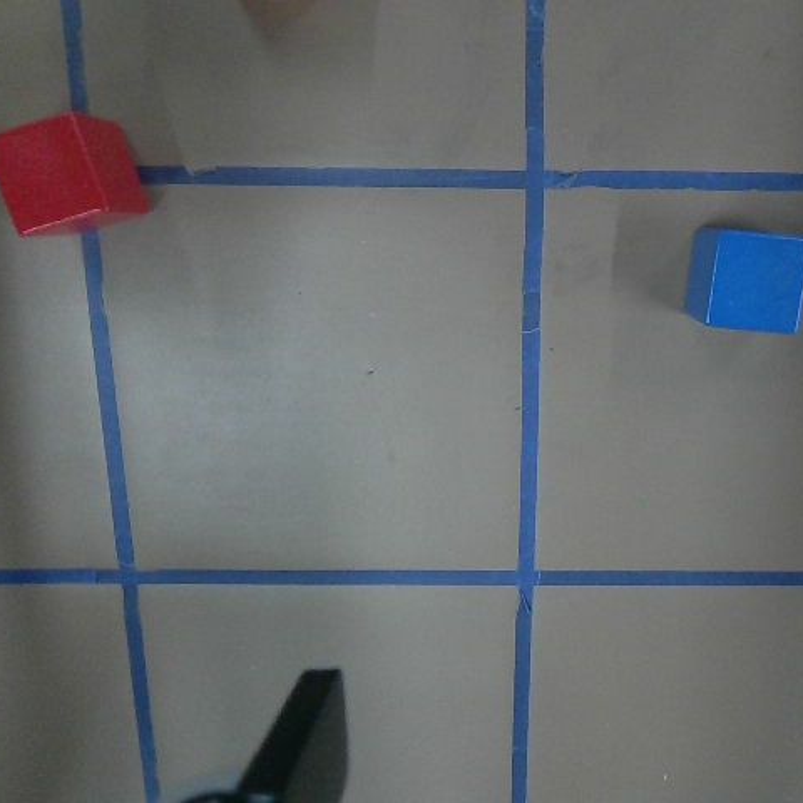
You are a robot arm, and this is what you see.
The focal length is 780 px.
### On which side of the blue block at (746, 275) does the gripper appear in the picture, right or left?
Left.

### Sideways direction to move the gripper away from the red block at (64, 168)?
Right.

